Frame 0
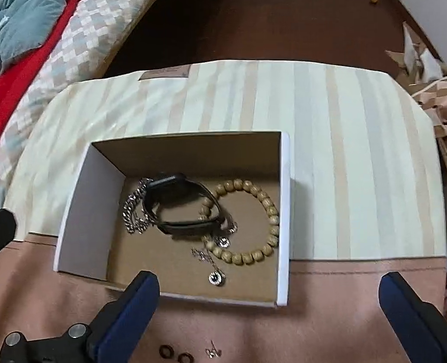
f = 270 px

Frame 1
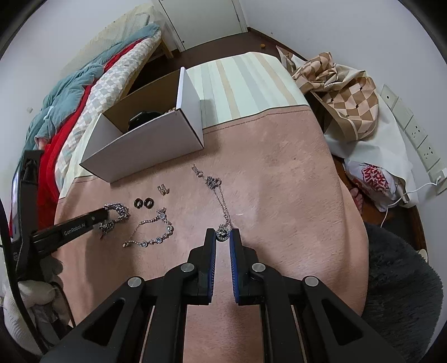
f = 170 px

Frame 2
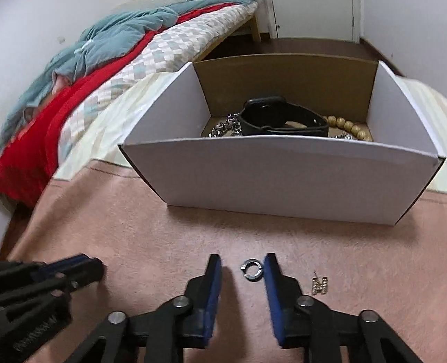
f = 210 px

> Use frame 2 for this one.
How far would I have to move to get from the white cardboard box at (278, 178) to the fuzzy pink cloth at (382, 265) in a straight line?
3.5 inches
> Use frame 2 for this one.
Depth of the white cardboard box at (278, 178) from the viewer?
4.3 inches
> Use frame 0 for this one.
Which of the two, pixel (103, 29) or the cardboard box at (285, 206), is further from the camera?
pixel (103, 29)
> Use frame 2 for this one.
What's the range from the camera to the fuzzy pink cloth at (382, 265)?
3.9 inches
